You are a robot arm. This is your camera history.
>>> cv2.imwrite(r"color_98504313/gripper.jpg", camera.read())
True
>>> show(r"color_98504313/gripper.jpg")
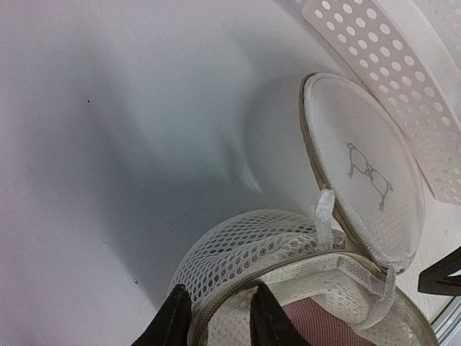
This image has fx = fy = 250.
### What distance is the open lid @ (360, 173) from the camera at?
0.157 m

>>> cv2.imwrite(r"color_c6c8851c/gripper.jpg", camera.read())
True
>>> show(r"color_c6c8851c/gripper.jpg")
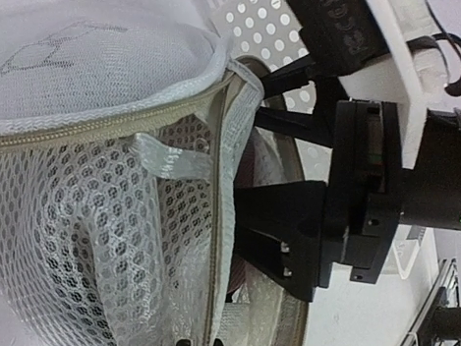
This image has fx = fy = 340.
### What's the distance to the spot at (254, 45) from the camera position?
0.263 m

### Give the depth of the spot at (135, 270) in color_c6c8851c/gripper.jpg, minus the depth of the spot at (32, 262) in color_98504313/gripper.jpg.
-0.085 m

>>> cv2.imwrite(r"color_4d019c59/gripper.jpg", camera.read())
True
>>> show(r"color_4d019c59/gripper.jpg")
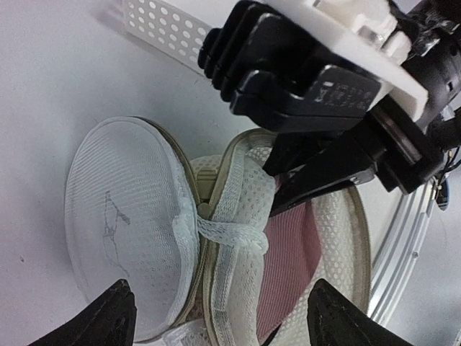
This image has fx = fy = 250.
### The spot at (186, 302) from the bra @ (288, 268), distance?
0.073 m

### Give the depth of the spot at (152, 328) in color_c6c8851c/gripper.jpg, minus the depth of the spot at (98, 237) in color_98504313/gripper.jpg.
-0.091 m

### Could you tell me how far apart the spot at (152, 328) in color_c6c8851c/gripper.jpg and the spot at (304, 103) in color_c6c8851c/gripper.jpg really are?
0.185 m

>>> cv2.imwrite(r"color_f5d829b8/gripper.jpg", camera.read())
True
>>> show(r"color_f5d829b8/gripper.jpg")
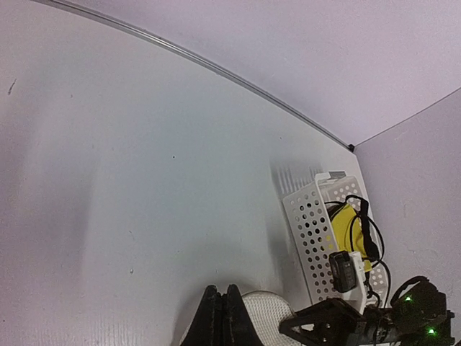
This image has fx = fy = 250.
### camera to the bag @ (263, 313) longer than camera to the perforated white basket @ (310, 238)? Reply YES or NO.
NO

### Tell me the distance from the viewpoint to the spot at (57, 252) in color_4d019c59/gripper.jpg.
0.188 m

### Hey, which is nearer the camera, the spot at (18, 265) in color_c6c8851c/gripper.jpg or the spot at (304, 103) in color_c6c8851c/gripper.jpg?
the spot at (18, 265) in color_c6c8851c/gripper.jpg

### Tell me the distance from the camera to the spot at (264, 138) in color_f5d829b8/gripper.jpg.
0.474 m

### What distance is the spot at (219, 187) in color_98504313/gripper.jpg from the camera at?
0.191 m

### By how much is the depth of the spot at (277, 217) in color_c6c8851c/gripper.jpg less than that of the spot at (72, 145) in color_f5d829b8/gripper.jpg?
0.122 m

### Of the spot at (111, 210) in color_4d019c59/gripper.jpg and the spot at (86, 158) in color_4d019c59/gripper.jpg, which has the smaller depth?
the spot at (111, 210) in color_4d019c59/gripper.jpg

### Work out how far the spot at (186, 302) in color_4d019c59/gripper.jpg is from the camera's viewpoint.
0.109 m

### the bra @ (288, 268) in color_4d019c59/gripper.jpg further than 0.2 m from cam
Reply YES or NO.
NO

